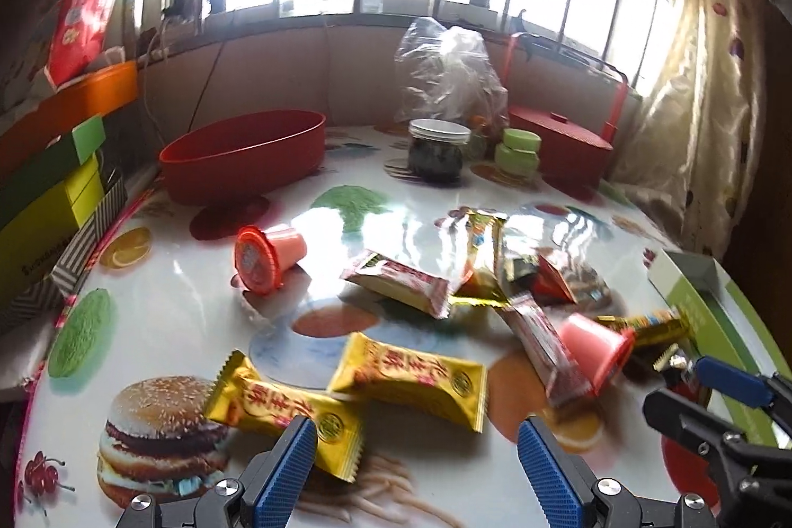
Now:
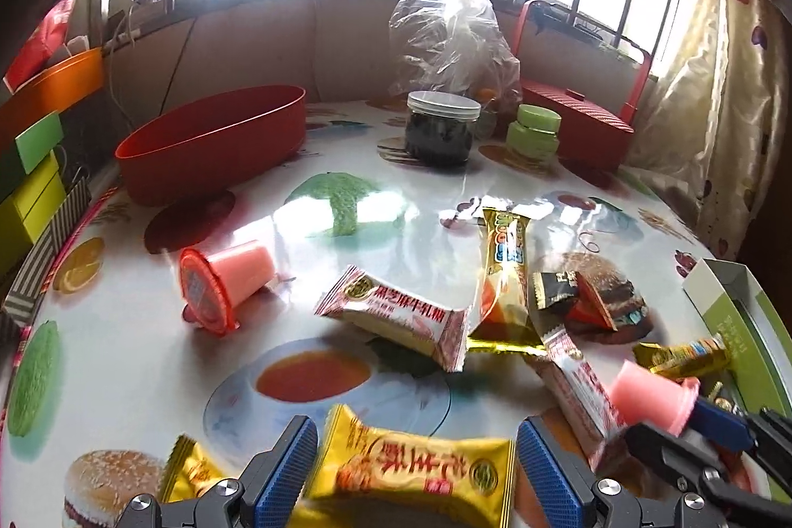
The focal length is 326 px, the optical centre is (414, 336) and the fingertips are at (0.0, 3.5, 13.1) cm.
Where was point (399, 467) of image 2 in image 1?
[398, 366]
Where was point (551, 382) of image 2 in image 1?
[515, 327]
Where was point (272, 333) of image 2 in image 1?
[303, 294]
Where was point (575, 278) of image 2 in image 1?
[538, 260]
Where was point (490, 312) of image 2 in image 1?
[468, 279]
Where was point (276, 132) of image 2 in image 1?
[301, 150]
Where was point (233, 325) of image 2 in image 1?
[279, 285]
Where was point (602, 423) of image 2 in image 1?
[553, 355]
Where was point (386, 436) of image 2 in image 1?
[390, 347]
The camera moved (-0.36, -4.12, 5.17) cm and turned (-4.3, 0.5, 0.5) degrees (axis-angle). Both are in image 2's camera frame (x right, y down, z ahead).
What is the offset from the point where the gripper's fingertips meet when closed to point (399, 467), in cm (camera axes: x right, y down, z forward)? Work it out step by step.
Match in image 1: (398, 366)
Lens distortion: small
With the camera's turn undone = (398, 366) rotated by (4.3, -0.5, -0.5) degrees = (395, 342)
Parallax in y = 342 - 467 = -125 px
Pixels from centre = 342 - 336 = 6 px
Depth = (focal length · move down - pixels from centre · move ahead) / parallax = (326 · (-4.12) - 6 · 5.17) / (-125) = (-1343.12 - 31.02) / (-125) = -1374.14 / (-125) = 11.0 cm
Right of the camera ≈ -0.5 cm
Down from the camera ≈ 4.7 cm
From the fingertips = (right, down, depth) - fingertips = (-0.5, 4.7, 11.0) - (0.0, 3.5, 13.1) = (-0.5, 1.2, -2.1) cm
Between the fingers? yes
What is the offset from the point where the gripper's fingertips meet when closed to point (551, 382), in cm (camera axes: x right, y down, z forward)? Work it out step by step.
Match in image 1: (515, 327)
Lens distortion: small
With the camera's turn undone = (515, 327) rotated by (4.3, -0.5, -0.5) degrees = (512, 302)
Parallax in y = 302 - 382 = -80 px
Pixels from centre = 302 - 336 = -34 px
Depth = (focal length · move down - pixels from centre · move ahead) / parallax = (326 · (-4.12) - (-34) · 5.17) / (-80) = (-1343.12 - (-175.78)) / (-80) = -1167.34 / (-80) = 14.6 cm
Right of the camera ≈ 6.5 cm
Down from the camera ≈ 2.2 cm
From the fingertips = (right, down, depth) - fingertips = (6.5, 2.2, 14.6) - (0.0, 3.5, 13.1) = (6.5, -1.3, 1.5) cm
Between the fingers? no
